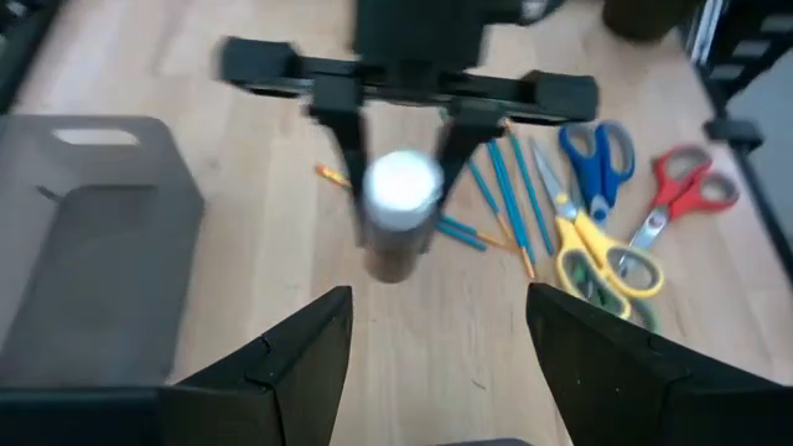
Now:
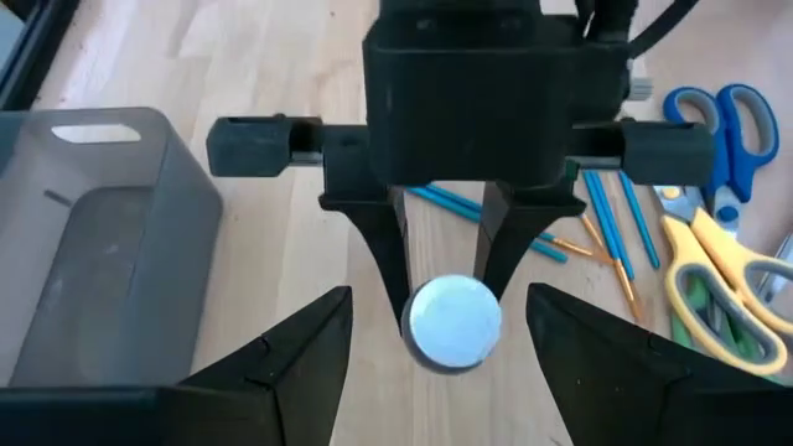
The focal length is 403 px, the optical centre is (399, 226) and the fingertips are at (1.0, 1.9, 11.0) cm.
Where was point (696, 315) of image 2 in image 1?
[576, 287]
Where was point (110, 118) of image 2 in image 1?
[110, 124]
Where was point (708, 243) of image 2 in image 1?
[584, 235]
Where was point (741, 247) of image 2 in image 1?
[607, 238]
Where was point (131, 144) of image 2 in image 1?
[128, 147]
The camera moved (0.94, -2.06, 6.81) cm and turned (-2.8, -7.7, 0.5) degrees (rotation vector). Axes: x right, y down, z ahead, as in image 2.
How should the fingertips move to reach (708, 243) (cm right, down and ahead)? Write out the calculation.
Same point in image 1: (584, 235)
Lens distortion: small
Corrected for the turn = (584, 235) rotated by (2.8, 7.7, -0.5) degrees = (654, 213)
Parallax in x = 654 - 708 = -54 px
Pixels from centre = 654 - 399 = 255 px
Depth = (focal length × move right - pixels from centre × move ahead) / parallax = (403 × 0.94 - 255 × 6.81) / (-54) = (378.82 - 1736.55) / (-54) = -1357.73 / (-54) = 25.1 cm
Right of the camera ≈ 19.5 cm
Down from the camera ≈ 1.1 cm
From the fingertips = (right, down, depth) - fingertips = (19.5, 1.1, 25.1) - (1.0, 1.9, 11.0) = (18.5, -0.8, 14.1) cm
Between the fingers? no
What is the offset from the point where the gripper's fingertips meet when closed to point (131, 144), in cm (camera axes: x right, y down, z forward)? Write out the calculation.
Same point in image 1: (128, 147)
Lens distortion: small
Corrected for the turn = (128, 147) rotated by (2.8, 7.7, -0.5) degrees = (198, 135)
Parallax in x = 198 - 131 = 67 px
Pixels from centre = 198 - 399 = -201 px
Depth = (focal length × move right - pixels from centre × move ahead) / parallax = (403 × 0.94 - (-201) × 6.81) / 67 = (378.82 - (-1368.81)) / 67 = 1747.63 / 67 = 26.1 cm
Right of the camera ≈ -17.6 cm
Down from the camera ≈ -5.4 cm
From the fingertips = (right, down, depth) - fingertips = (-17.6, -5.4, 26.1) - (1.0, 1.9, 11.0) = (-18.6, -7.3, 15.1) cm
Between the fingers? no
